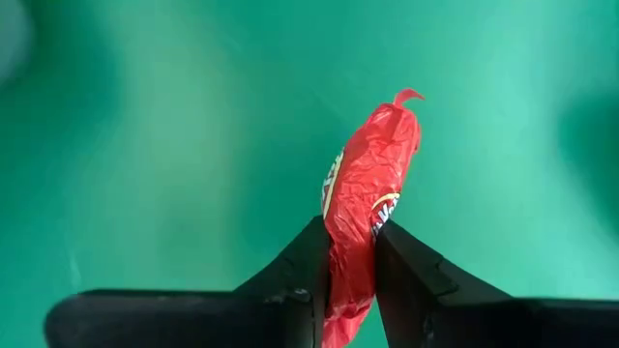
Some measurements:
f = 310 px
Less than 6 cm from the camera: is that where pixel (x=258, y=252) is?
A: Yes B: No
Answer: B
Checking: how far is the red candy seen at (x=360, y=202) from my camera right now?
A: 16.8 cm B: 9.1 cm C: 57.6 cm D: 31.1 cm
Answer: B
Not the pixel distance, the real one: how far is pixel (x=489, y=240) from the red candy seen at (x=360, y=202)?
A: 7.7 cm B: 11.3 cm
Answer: B
